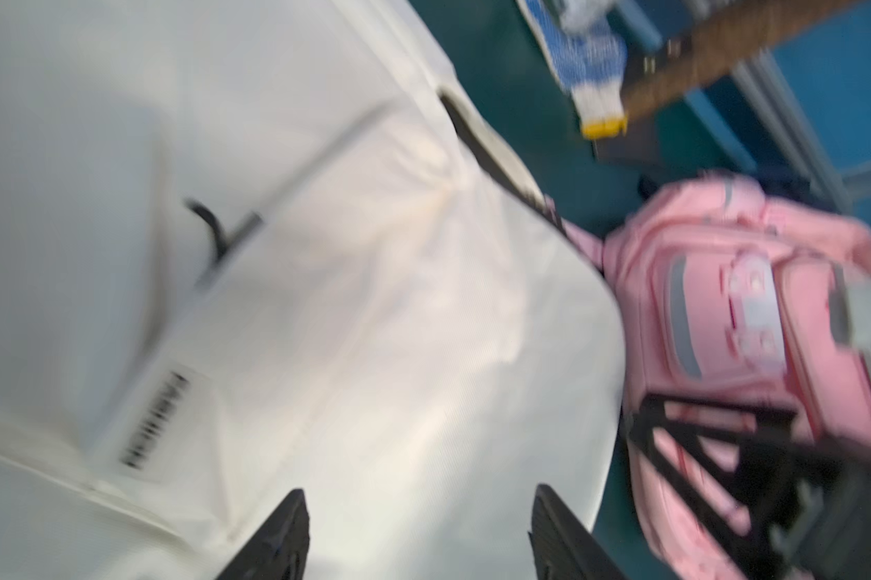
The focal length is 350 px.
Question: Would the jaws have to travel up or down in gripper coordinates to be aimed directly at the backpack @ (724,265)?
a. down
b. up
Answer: a. down

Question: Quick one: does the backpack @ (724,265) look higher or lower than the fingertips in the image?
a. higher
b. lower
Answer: a. higher

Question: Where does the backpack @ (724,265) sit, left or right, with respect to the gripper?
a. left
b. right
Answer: b. right

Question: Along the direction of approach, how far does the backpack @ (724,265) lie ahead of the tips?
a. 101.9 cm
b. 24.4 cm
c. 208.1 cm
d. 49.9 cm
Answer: b. 24.4 cm

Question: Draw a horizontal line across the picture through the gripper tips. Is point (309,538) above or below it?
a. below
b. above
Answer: a. below

